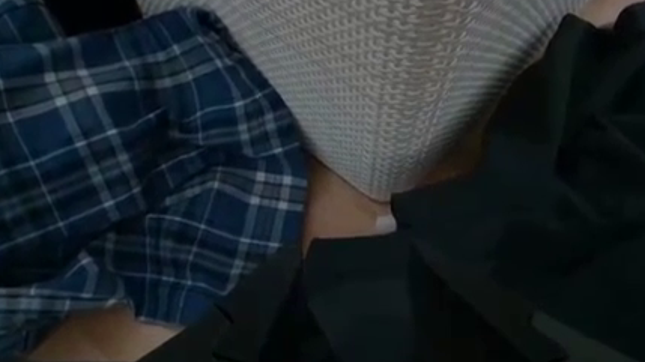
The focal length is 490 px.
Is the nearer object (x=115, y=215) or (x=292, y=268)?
(x=292, y=268)

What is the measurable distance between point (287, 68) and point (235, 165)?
0.089 metres

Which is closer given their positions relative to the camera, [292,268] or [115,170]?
[292,268]

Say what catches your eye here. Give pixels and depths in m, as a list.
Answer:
- garment (638, 161): 0.226 m

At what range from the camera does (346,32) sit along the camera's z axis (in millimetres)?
188

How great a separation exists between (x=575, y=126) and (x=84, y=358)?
304 millimetres

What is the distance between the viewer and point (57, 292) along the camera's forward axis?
0.845 ft

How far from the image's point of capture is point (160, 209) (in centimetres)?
30.2

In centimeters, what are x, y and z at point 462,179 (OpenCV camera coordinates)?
(6.5, -0.1, 22.8)

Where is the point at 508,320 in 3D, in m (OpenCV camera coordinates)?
(0.027, 0.020, 0.070)

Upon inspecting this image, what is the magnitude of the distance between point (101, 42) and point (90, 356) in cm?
19.3

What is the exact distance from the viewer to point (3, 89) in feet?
0.856

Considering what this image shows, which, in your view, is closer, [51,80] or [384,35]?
[384,35]

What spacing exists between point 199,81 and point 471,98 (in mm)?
166

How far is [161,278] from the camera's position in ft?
0.954

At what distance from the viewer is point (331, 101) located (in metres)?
0.245

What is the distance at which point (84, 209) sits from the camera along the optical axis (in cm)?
27.7

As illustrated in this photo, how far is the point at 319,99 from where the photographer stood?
256mm
